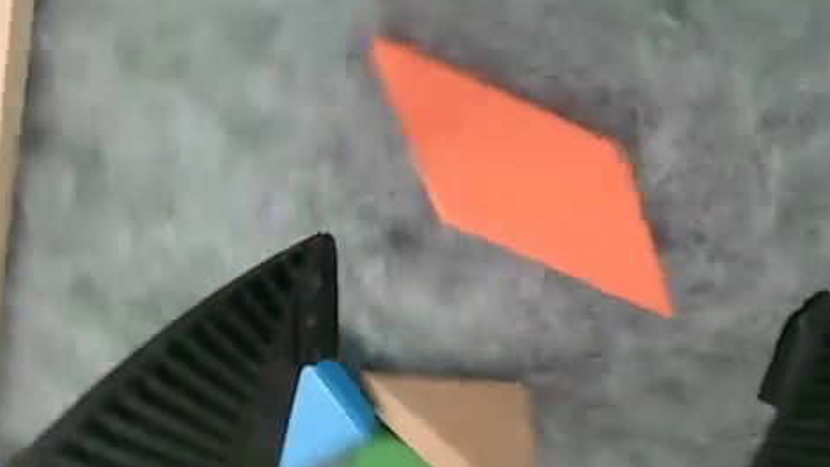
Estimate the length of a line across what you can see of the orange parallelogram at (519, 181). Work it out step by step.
True size ≈ 2.8 cm
Endpoints: (493, 243), (551, 110)
Apparent size = √((551 − 493)² + (243 − 110)²) = 145 px
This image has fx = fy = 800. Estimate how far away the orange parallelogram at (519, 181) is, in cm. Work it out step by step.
Depth = focal length × true size / apparent size = 800 × 2.8 / 145 = 15.4 cm
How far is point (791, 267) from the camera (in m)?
0.160
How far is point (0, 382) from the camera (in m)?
0.173
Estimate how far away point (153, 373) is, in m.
0.094
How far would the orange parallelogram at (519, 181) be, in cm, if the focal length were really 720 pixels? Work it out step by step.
Depth = focal length × true size / apparent size = 720 × 2.8 / 145 = 13.9 cm
